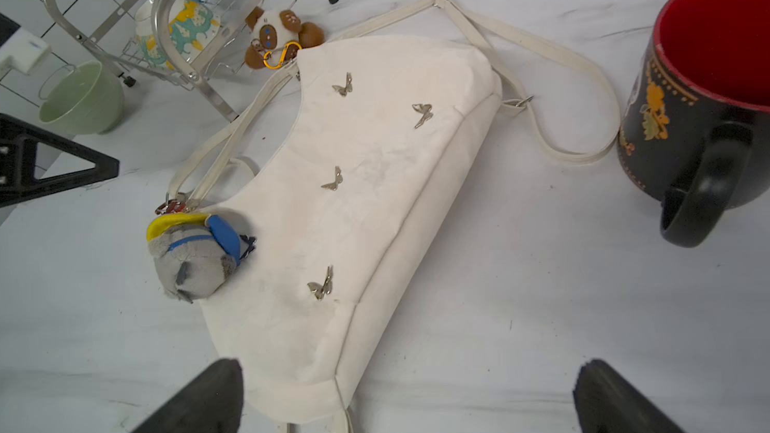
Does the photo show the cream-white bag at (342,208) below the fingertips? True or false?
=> false
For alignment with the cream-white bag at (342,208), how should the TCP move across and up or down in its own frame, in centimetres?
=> left by 6.6; down by 7.9
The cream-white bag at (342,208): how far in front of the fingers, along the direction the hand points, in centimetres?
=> 21.4
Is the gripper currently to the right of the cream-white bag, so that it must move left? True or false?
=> true
